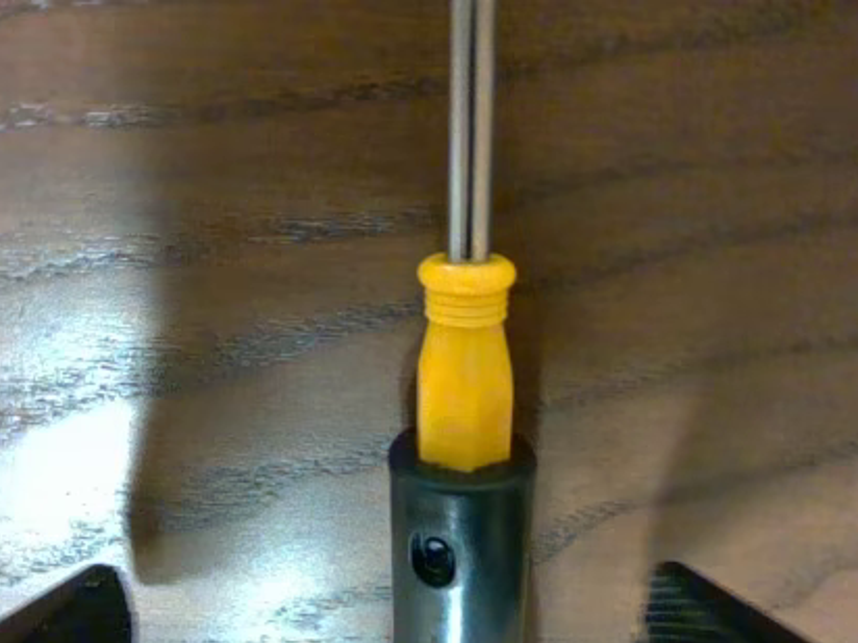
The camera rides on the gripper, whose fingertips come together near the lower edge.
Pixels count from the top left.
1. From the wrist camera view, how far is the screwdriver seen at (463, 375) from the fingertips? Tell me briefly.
About 41 millimeters from the screwdriver seen at (463, 375).
